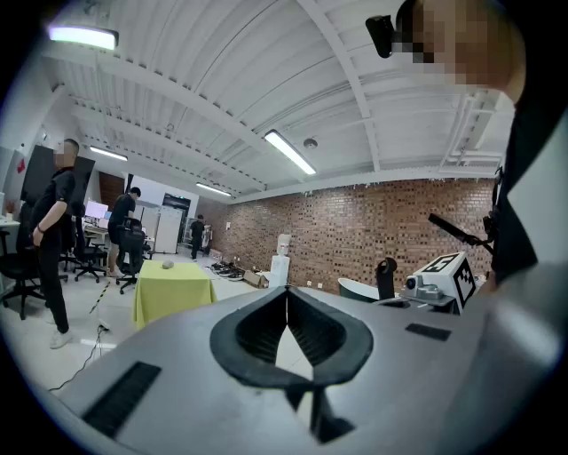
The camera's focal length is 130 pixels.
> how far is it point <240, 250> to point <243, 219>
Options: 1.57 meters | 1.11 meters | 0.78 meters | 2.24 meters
1.11 meters
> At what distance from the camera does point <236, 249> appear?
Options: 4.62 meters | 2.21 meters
4.62 meters
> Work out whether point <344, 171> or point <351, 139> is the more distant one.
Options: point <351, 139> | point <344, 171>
point <344, 171>
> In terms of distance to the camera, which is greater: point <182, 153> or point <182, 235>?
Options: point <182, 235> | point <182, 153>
point <182, 235>
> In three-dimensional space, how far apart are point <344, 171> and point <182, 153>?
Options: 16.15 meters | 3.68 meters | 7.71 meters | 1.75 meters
3.68 meters
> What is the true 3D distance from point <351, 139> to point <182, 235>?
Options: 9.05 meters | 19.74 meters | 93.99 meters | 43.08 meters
9.05 meters
